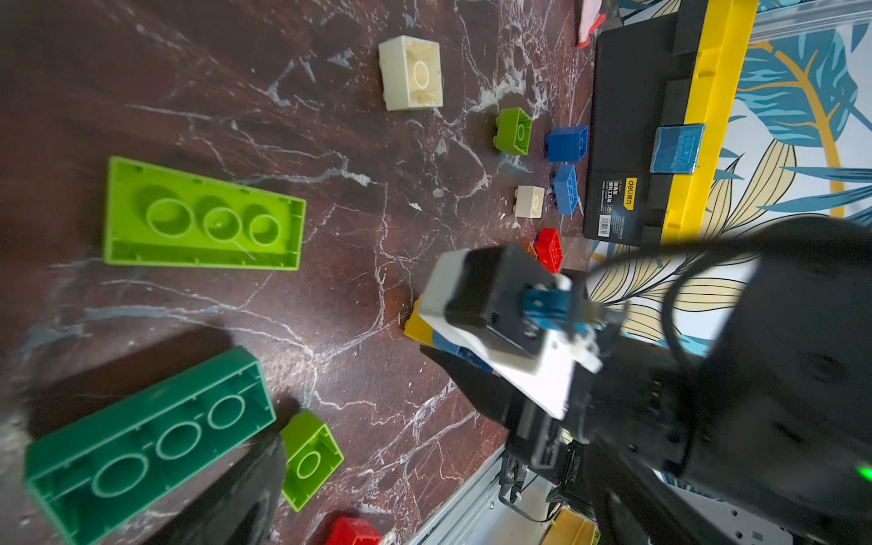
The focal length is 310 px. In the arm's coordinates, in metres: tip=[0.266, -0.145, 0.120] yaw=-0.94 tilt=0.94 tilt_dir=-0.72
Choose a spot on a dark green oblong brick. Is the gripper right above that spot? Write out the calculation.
Dark green oblong brick: pixel (146, 443)
Going straight down, the gripper lands at: (269, 339)
Offset right in the image ≈ -0.054 m
Offset up in the image ≈ -0.009 m
Image right, in the arm's axes = (cos(yaw), sin(yaw)) = (cos(-0.94), sin(-0.94)) = (0.590, -0.808)
Image up, in the arm's axes = (-sin(yaw), cos(yaw)) = (0.808, 0.590)
Move = offset right * image right + offset up * image up = -0.054 * (0.590, -0.808) + (-0.009) * (0.808, 0.590) = (-0.039, 0.038) m
Goal = tip + move = (0.266, -0.145) + (-0.039, 0.038) = (0.227, -0.107) m
Distance to move = sqrt((-0.039)^2 + 0.038^2) = 0.054 m
Lined up (within 0.02 m)? 0.054 >= 0.02, so no
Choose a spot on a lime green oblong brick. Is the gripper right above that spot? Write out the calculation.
Lime green oblong brick: pixel (202, 216)
Going straight down, the gripper lands at: (269, 339)
Offset right in the image ≈ -0.020 m
Offset up in the image ≈ 0.062 m
Image right, in the arm's axes = (cos(yaw), sin(yaw)) = (cos(-0.94), sin(-0.94)) = (0.590, -0.808)
Image up, in the arm's axes = (-sin(yaw), cos(yaw)) = (0.808, 0.590)
Move = offset right * image right + offset up * image up = -0.020 * (0.590, -0.808) + 0.062 * (0.808, 0.590) = (0.038, 0.053) m
Goal = tip + move = (0.266, -0.145) + (0.038, 0.053) = (0.304, -0.092) m
Distance to move = sqrt(0.038^2 + 0.053^2) = 0.065 m
Lined up (within 0.02 m)? 0.065 >= 0.02, so no
